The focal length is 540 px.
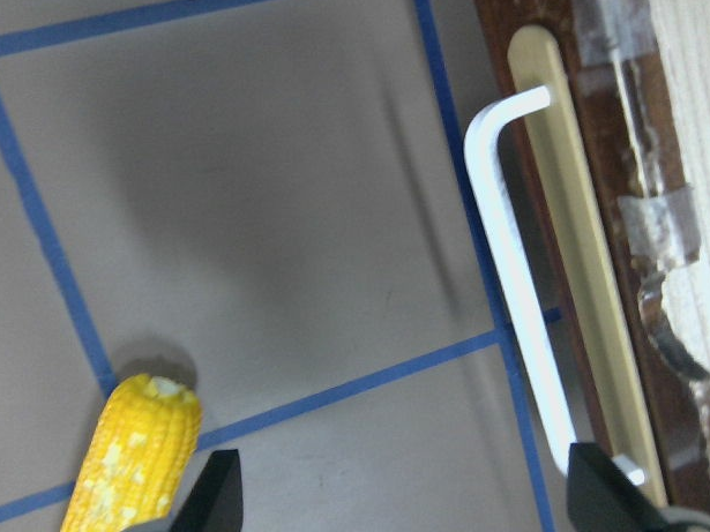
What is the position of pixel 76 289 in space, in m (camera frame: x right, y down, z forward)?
(-0.158, 0.013, 0.305)

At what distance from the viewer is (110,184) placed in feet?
0.98

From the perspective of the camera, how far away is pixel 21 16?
27.7 centimetres

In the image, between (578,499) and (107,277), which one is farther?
(107,277)

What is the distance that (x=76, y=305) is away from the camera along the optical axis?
30.6cm

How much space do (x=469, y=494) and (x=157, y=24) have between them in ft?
1.19

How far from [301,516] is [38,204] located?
25.3 centimetres

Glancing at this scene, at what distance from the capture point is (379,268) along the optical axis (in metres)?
0.34

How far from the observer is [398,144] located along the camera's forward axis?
12.99 inches

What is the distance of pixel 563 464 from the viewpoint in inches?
12.05

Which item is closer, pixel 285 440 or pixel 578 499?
pixel 578 499

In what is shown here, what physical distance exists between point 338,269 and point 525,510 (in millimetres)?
235

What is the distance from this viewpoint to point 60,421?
316 millimetres

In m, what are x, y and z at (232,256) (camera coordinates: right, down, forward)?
(-0.073, -0.006, 0.321)

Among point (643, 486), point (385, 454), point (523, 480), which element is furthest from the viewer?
point (523, 480)

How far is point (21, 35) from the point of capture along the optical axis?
278 millimetres

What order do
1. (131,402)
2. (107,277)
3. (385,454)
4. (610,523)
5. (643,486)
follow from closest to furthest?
1. (610,523)
2. (643,486)
3. (131,402)
4. (107,277)
5. (385,454)

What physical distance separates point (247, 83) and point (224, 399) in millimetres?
191

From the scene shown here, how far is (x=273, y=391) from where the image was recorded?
340 millimetres

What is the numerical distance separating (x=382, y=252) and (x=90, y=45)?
20.0 centimetres

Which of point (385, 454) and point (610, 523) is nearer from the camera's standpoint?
point (610, 523)

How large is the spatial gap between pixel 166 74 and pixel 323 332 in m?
0.18

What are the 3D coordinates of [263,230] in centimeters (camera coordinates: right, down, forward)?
(-5.5, -2.2, 32.2)
